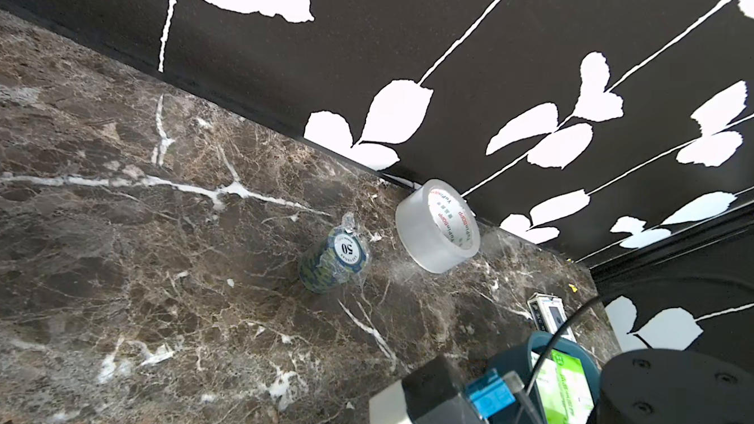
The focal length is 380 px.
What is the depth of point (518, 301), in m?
0.56
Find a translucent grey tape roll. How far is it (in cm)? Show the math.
Position in the image: (420, 232)
Edge pixels: (415, 191), (459, 263)
Apparent size = sqrt((459 - 415)**2 + (263 - 191)**2) = 84 px
Actual size ~ 9.3 cm
Distance = focal length * actual size / apparent size = 380 * 9.3 / 84 = 42.1 cm
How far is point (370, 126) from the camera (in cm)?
45.7
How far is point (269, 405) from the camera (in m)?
0.27
